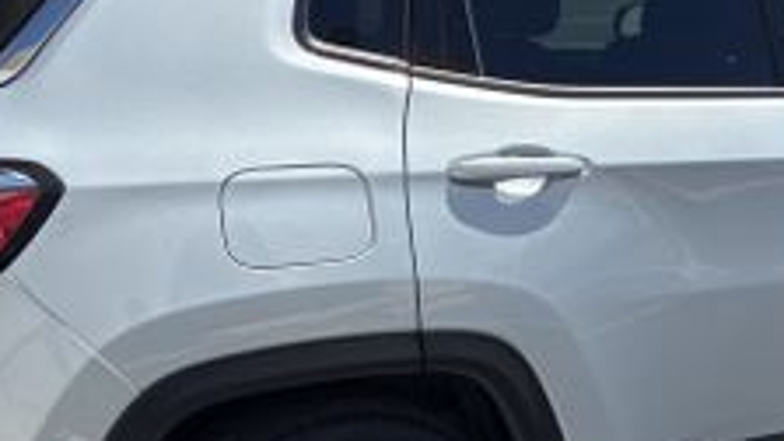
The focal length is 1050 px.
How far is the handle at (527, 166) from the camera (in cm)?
168.3
